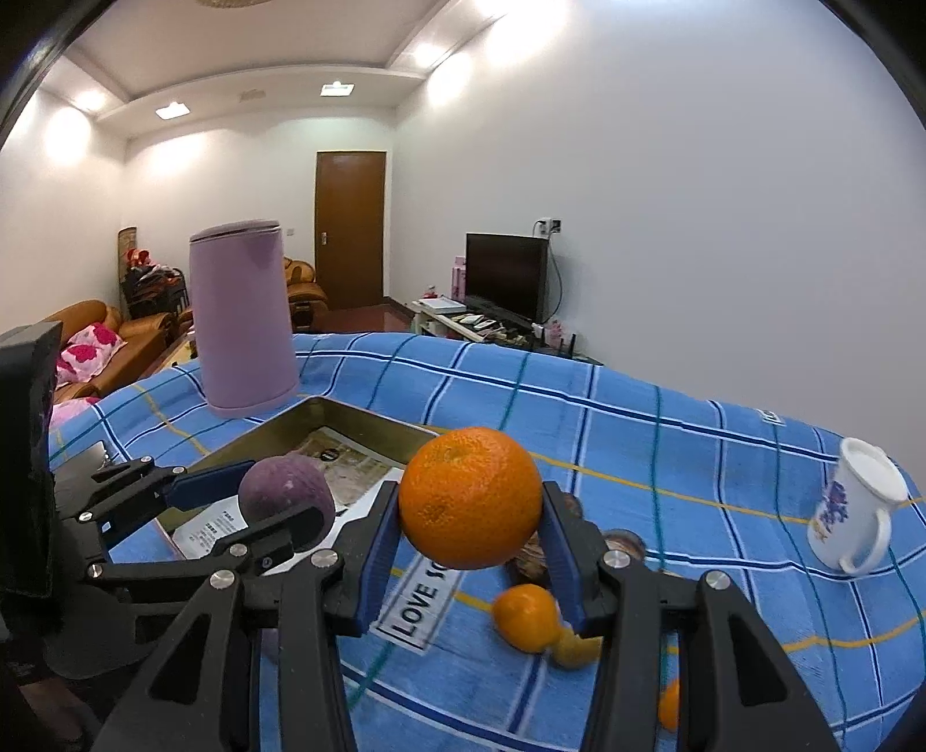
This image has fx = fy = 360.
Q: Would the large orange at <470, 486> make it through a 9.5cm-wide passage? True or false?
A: true
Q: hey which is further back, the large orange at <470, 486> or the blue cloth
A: the blue cloth
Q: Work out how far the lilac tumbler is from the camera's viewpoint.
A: 35.7cm
